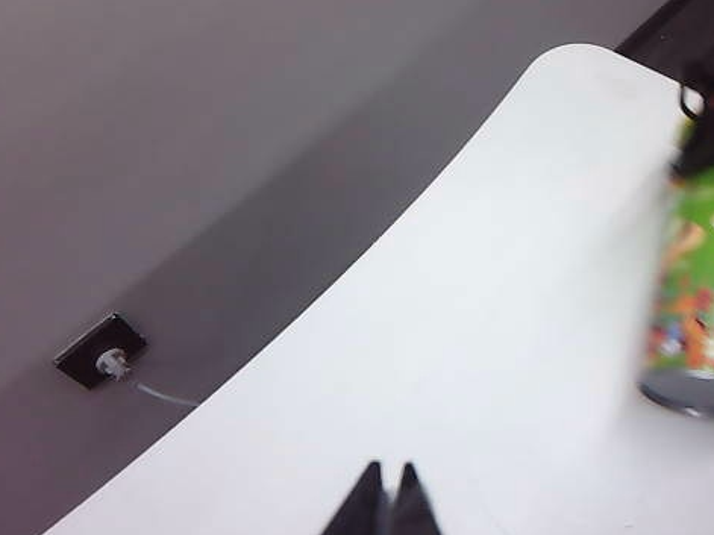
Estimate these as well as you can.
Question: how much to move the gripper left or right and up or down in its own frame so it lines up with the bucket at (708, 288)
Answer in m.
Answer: The gripper should go 0.158 metres to the right and 0.161 metres down.

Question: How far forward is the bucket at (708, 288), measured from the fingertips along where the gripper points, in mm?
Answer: Estimated 277 millimetres.

